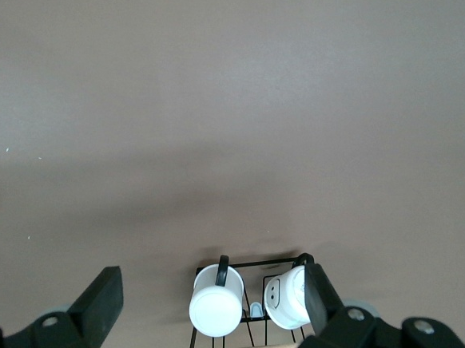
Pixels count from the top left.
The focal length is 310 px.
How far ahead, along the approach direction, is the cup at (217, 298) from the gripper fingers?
Roughly 31 cm.
